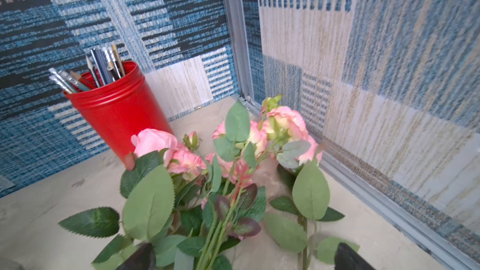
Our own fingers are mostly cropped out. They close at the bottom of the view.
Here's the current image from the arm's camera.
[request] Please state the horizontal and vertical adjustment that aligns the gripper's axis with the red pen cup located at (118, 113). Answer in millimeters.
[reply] 200 left; 21 up
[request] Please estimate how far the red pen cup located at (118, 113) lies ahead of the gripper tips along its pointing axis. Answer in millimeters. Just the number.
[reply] 200
